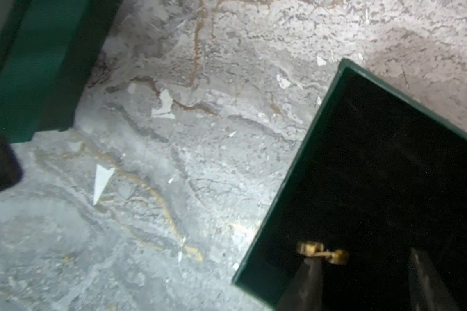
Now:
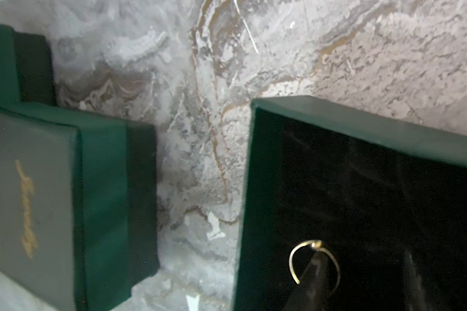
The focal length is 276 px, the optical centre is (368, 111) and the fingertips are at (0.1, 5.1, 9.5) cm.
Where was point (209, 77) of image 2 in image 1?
out of view
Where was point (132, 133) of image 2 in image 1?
out of view
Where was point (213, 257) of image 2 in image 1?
[150, 135]
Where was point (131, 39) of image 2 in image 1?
out of view
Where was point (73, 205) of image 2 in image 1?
[12, 8]
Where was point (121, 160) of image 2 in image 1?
out of view
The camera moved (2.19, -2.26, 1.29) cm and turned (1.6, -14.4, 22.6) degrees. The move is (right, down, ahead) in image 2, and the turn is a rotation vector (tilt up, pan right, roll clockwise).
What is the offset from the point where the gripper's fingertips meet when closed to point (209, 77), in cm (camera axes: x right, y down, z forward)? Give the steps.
In image 1: out of view, so can't triangulate
Estimated depth ≈ 13.4 cm
Right of the camera ≈ -7.7 cm
Down from the camera ≈ -1.5 cm
From the fingertips = (right, down, depth) - fingertips = (-7.7, -1.5, 13.4) - (0.1, 5.1, 9.5) = (-7.8, -6.6, 3.9) cm
Between the fingers? no
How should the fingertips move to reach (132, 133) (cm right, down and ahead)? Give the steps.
In image 1: out of view, so can't triangulate
Estimated depth ≈ 13.7 cm
Right of the camera = (x - centre x) · depth / focal length = (132 - 368) · 13.7 / 276 = -11.7 cm
Down from the camera = (y - centre y) · depth / focal length = (133 - 111) · 13.7 / 276 = 1.1 cm
From the fingertips = (right, down, depth) - fingertips = (-11.7, 1.1, 13.7) - (0.1, 5.1, 9.5) = (-11.8, -4.0, 4.2) cm
Between the fingers? no
